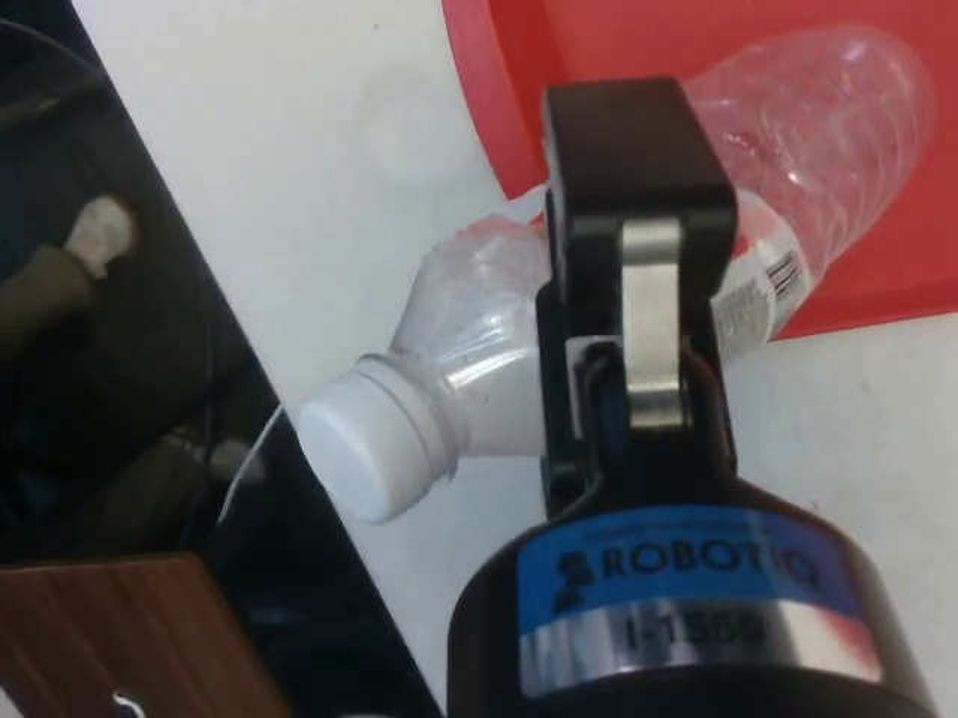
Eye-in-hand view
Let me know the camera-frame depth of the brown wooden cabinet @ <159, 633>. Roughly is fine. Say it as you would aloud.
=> Eighty-one centimetres.
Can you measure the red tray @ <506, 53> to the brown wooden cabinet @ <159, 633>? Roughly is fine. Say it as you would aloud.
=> Sixty-four centimetres.
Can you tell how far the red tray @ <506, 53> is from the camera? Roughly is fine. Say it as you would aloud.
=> Thirty-seven centimetres.
